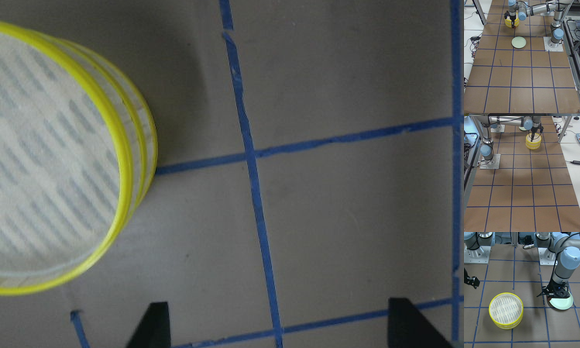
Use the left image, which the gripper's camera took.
How big is the sideways gap from the hand to the steamer at x=58, y=187, and which way? Use centimetres. Answer in a sentence.
The lateral offset of the steamer at x=58, y=187 from the gripper fingertips is 18.1 cm left.
In the gripper frame, where vertically is the steamer at x=58, y=187 compared with the gripper's line of pointing? Use centimetres. Answer in a sentence.
The vertical component of the steamer at x=58, y=187's offset from the gripper axis, in the wrist image, is 3.7 cm up.
What advance is still needed to bring the fingertips level with the steamer at x=58, y=187? Use centimetres. Answer in a sentence.
Moving straight along its axis, the tool tip reaches the level of the steamer at x=58, y=187 after 16.0 cm.
